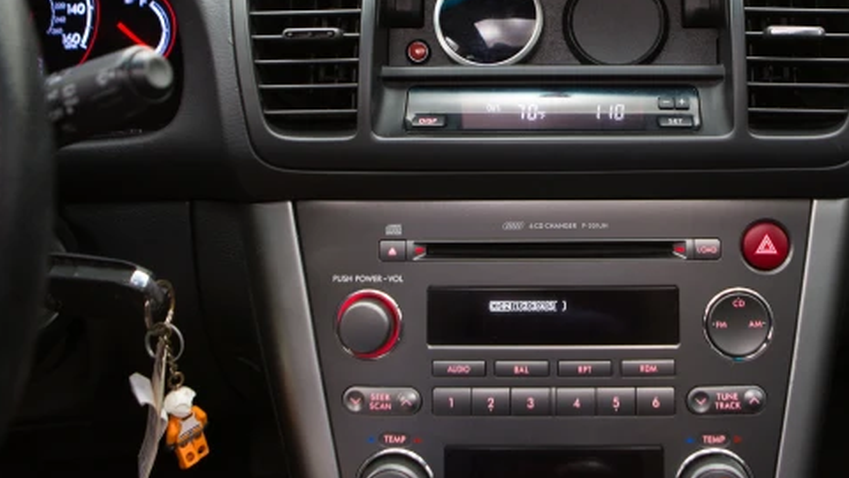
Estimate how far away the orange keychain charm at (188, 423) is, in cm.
40.8
